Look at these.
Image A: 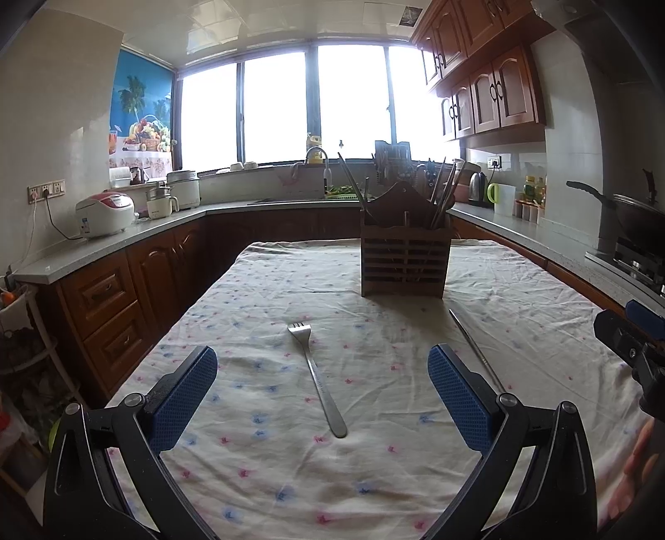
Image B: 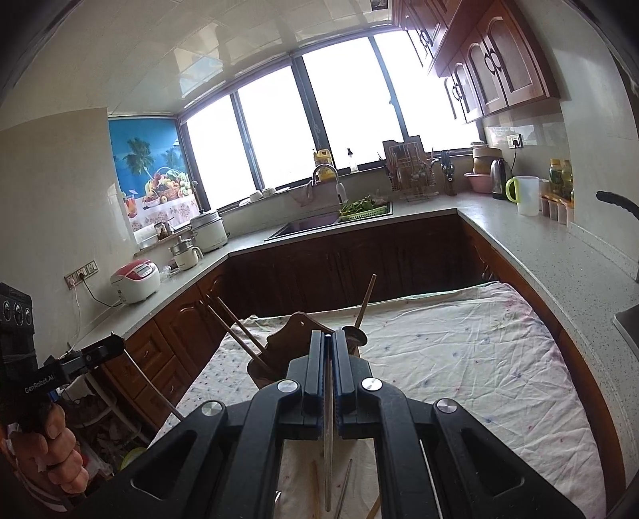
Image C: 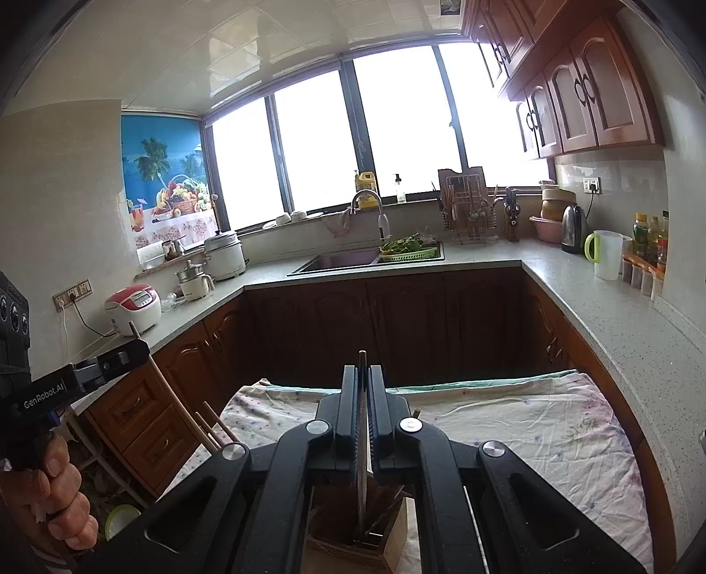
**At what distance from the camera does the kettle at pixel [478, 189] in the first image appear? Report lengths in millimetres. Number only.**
1341

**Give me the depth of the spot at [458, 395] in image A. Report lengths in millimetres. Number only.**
75

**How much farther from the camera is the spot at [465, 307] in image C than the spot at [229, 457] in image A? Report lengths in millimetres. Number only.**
1014

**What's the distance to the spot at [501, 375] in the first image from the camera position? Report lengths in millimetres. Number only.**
212

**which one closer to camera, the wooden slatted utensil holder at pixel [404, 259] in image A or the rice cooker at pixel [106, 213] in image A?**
wooden slatted utensil holder

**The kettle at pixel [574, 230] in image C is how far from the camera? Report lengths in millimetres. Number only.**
921

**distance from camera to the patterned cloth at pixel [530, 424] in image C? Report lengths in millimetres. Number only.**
363

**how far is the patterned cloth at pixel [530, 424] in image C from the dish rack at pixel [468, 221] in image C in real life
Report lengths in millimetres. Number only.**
1229

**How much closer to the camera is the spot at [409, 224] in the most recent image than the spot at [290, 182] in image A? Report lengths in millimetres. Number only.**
311

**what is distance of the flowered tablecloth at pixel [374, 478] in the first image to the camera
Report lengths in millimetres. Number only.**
135

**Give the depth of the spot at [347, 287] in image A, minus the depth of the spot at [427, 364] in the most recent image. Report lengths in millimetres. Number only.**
-901

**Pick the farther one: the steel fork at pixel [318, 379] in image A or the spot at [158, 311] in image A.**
spot at [158, 311] in image A

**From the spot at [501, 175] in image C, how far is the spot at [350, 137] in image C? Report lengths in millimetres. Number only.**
1080

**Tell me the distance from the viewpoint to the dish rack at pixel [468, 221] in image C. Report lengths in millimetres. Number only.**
1358

